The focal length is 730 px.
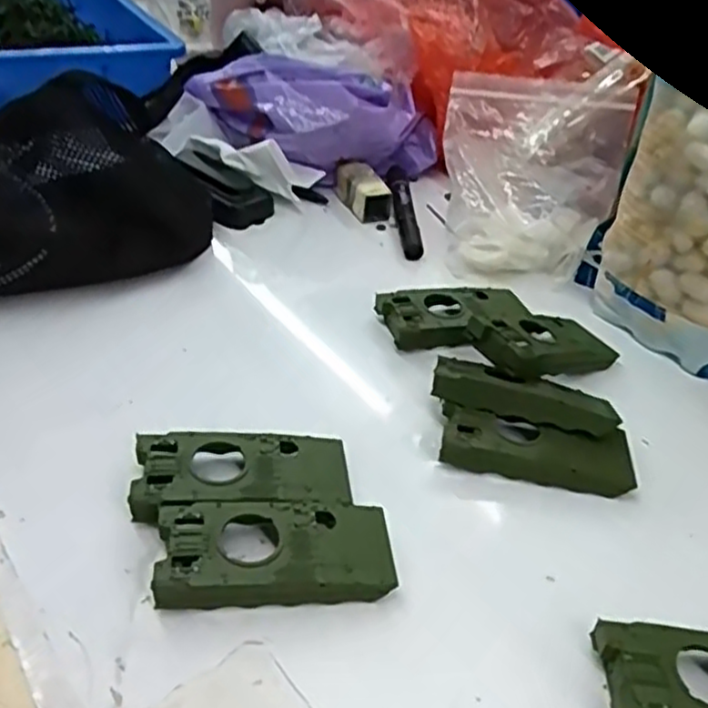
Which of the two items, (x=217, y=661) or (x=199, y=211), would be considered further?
(x=199, y=211)

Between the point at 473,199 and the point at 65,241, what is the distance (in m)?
0.30

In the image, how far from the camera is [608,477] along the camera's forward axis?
38.7 centimetres

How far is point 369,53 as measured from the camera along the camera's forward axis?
0.63m

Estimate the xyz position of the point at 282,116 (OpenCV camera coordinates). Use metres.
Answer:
(-0.059, -0.194, 0.595)

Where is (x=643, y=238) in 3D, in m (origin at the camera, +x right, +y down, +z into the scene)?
(0.189, -0.075, 0.474)

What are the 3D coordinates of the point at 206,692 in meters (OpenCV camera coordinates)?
(-0.059, 0.134, 0.287)

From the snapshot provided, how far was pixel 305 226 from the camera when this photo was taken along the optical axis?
1.975 ft

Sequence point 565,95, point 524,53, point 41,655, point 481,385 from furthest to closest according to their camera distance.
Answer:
point 524,53 > point 565,95 > point 481,385 > point 41,655

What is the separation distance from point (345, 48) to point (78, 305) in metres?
0.31

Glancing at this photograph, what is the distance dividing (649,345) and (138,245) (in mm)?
363

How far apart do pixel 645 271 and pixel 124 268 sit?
354 mm

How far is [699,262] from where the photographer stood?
1.495 ft

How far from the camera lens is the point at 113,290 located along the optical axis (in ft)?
1.64

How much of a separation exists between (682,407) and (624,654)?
21.0cm

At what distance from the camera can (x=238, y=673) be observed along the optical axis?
29.4 centimetres

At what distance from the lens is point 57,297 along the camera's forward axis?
1.587ft

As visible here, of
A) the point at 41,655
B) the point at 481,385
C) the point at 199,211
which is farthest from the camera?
the point at 199,211

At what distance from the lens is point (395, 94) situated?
668mm

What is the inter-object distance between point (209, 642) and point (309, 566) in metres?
0.05

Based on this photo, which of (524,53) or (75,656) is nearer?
(75,656)

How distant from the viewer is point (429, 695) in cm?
29.6
